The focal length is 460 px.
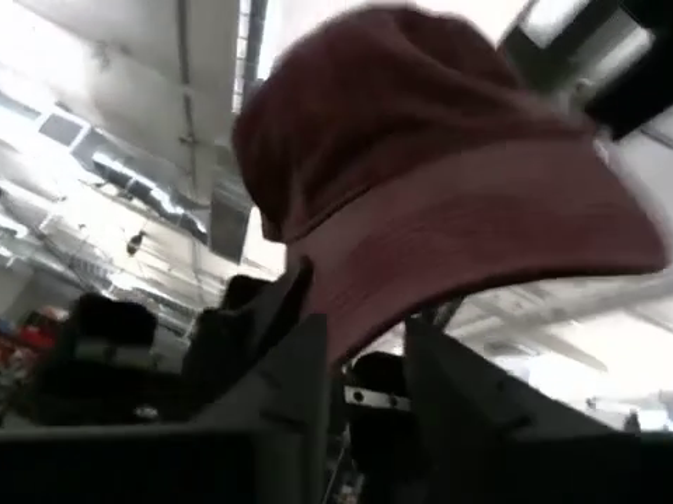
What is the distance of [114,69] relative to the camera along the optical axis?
9.821 ft

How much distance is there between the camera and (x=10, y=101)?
135.22 inches

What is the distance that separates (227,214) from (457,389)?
3.493 meters

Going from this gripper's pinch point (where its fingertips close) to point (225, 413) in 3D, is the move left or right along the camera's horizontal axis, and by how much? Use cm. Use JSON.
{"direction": "left", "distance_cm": 2.4}

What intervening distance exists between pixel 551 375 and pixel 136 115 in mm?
4322

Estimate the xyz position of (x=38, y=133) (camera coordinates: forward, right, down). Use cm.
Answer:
(337.8, -225.1, -89.5)

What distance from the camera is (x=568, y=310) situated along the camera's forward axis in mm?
3043

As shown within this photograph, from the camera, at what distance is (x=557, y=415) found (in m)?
0.062

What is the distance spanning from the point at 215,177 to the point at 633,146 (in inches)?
93.77

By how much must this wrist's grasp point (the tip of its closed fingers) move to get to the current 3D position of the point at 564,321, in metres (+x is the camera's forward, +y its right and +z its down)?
(2.993, 1.548, 0.455)

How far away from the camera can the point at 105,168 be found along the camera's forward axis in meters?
3.536

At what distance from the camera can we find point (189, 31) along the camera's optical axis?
250.8cm

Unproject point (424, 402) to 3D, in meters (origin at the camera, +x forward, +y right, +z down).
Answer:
(0.091, 0.018, 0.030)

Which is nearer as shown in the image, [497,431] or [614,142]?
[497,431]

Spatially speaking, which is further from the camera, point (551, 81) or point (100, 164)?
point (100, 164)

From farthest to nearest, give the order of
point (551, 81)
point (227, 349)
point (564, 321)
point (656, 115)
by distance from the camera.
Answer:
point (564, 321), point (551, 81), point (656, 115), point (227, 349)

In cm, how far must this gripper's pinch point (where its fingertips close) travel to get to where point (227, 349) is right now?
10.7

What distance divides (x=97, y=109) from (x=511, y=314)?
11.649ft

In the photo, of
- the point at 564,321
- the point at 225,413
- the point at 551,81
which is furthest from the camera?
the point at 564,321

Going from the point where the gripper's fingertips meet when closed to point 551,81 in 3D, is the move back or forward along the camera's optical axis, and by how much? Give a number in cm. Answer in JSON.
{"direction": "forward", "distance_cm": 94.5}

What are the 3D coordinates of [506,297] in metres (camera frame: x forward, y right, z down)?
(3.476, 1.301, 0.349)

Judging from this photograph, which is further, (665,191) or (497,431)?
(665,191)

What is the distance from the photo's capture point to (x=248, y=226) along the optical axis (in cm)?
347.6

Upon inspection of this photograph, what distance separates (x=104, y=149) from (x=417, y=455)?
3.906 meters

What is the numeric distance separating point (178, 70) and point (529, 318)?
2.938 m

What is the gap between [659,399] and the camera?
3.994 m

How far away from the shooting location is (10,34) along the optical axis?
3.049 m
